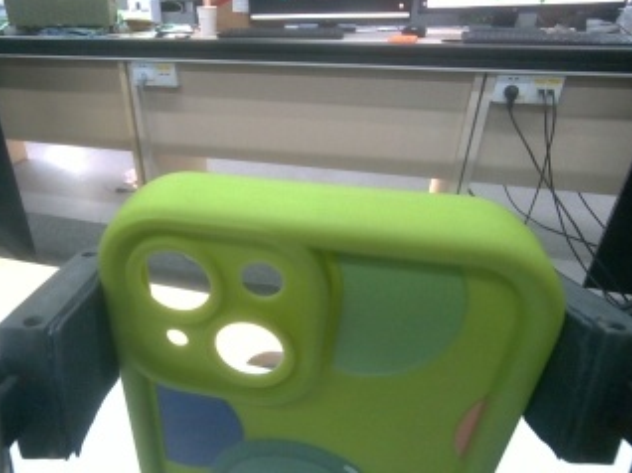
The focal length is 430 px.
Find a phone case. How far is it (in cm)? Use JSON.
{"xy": [354, 356], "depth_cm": 7.8}
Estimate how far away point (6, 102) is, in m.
1.734
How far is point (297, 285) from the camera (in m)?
0.072
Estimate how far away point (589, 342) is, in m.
0.067
